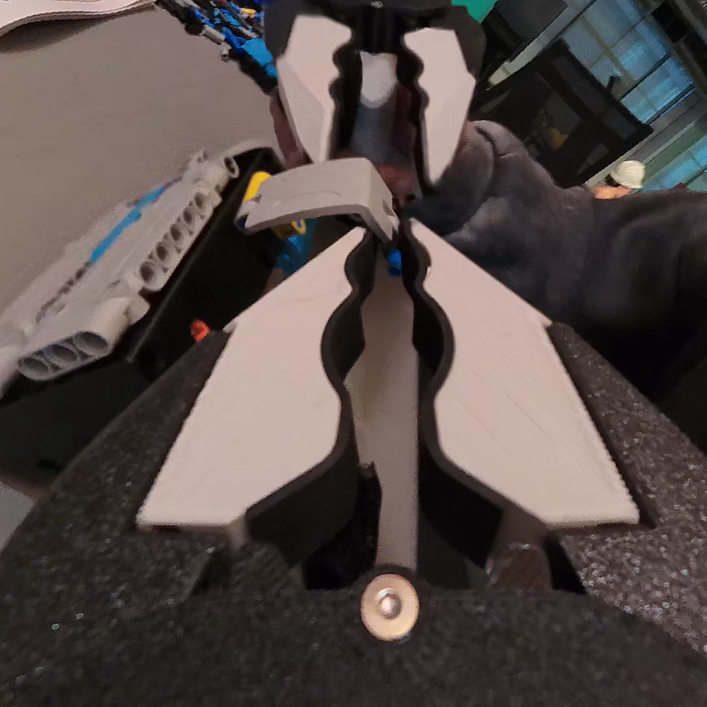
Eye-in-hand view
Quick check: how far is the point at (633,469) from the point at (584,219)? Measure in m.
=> about 0.385 metres
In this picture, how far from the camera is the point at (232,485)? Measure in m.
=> about 0.072 metres
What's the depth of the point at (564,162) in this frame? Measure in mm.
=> about 1379 millimetres
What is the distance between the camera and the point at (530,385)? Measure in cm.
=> about 8.2 centimetres
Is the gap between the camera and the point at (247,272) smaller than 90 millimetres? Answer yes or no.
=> no
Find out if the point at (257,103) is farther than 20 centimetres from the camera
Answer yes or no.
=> yes
